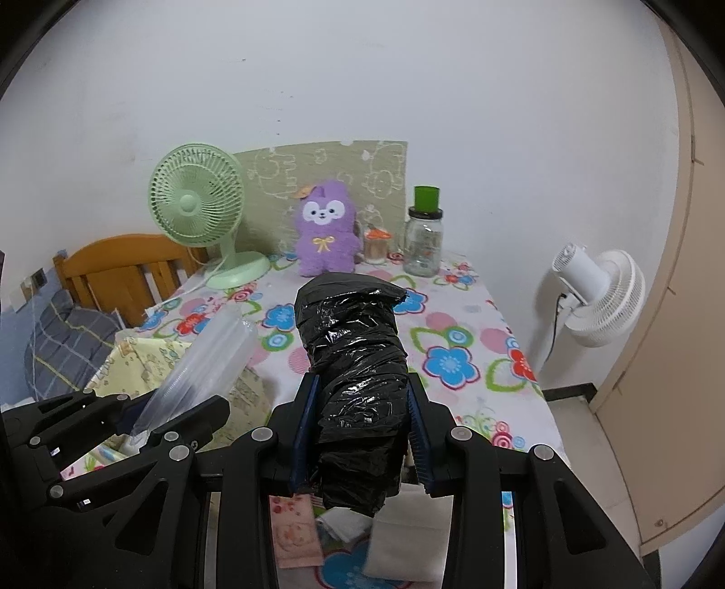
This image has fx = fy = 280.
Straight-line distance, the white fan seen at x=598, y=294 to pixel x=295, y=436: 78 cm.
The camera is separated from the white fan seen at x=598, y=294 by 52 cm.
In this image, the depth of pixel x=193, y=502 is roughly 5 cm.
